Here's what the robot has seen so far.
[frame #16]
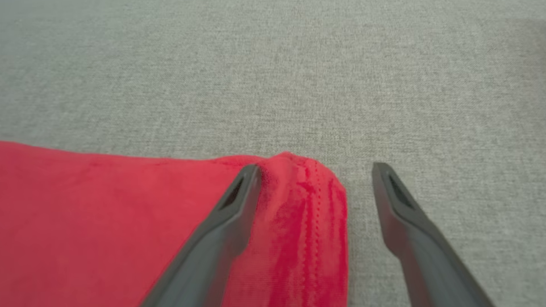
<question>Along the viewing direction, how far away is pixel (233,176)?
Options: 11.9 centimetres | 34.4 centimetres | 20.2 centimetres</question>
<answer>11.9 centimetres</answer>
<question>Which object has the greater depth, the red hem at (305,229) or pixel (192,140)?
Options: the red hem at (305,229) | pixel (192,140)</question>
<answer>pixel (192,140)</answer>
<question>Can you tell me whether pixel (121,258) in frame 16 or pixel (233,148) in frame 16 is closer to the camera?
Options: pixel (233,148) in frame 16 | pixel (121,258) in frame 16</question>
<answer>pixel (121,258) in frame 16</answer>
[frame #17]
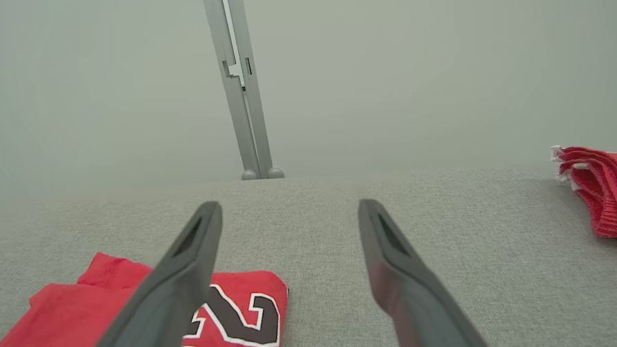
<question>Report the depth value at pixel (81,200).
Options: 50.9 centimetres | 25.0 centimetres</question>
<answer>50.9 centimetres</answer>
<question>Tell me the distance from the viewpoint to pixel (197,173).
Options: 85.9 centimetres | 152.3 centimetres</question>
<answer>85.9 centimetres</answer>
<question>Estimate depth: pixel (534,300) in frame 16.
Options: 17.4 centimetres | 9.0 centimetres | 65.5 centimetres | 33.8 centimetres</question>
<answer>9.0 centimetres</answer>
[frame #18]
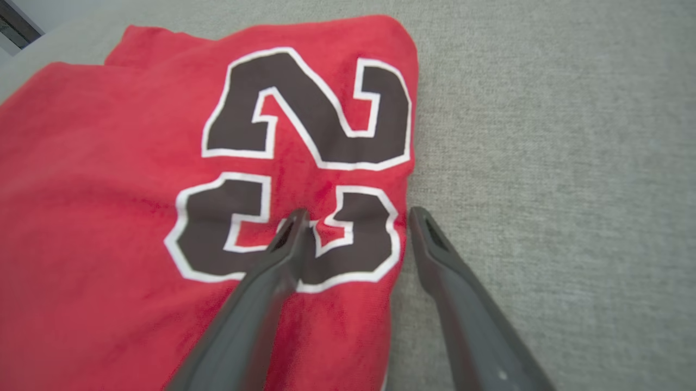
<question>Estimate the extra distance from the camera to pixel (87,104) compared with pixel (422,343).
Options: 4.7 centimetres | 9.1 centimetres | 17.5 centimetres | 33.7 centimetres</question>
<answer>4.7 centimetres</answer>
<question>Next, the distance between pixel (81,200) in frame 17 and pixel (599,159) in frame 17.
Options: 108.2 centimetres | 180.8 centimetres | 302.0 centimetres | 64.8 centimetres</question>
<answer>64.8 centimetres</answer>
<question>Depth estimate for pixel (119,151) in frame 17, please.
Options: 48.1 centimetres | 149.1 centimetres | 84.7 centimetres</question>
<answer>84.7 centimetres</answer>
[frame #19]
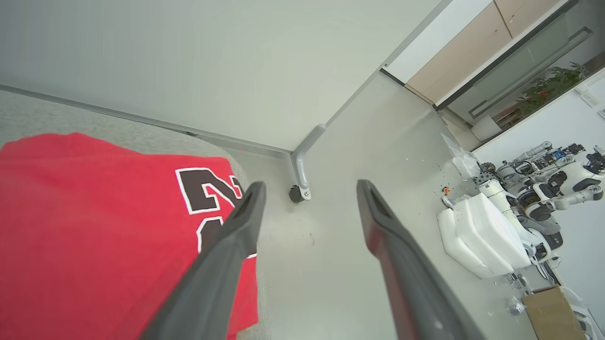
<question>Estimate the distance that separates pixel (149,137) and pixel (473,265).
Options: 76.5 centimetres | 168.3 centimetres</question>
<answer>168.3 centimetres</answer>
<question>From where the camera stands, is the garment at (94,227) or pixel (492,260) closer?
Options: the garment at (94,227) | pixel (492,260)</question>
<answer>the garment at (94,227)</answer>
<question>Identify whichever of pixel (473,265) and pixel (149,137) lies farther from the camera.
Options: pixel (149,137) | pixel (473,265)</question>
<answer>pixel (473,265)</answer>
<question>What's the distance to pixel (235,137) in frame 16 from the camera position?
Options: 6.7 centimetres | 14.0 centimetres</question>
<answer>14.0 centimetres</answer>
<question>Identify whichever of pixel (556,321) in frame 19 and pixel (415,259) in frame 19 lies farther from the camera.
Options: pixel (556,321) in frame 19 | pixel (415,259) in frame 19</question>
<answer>pixel (556,321) in frame 19</answer>
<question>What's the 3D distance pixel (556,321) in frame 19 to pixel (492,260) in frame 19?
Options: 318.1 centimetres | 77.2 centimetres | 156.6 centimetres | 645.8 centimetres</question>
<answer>77.2 centimetres</answer>
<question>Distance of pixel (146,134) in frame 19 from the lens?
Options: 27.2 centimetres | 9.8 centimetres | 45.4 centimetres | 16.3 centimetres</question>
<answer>27.2 centimetres</answer>
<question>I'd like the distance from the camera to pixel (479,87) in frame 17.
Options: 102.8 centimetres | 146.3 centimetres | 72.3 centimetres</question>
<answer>72.3 centimetres</answer>
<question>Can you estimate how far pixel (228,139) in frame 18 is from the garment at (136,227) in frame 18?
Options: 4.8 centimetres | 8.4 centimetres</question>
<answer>4.8 centimetres</answer>
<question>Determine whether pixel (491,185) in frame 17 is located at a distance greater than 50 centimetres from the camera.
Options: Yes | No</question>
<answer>No</answer>
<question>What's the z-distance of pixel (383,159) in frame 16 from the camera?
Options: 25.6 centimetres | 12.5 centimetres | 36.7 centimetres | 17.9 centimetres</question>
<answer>12.5 centimetres</answer>
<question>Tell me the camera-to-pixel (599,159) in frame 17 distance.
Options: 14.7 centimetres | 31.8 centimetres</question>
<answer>31.8 centimetres</answer>
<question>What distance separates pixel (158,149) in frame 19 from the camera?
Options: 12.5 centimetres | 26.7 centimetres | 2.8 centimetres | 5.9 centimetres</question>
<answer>26.7 centimetres</answer>
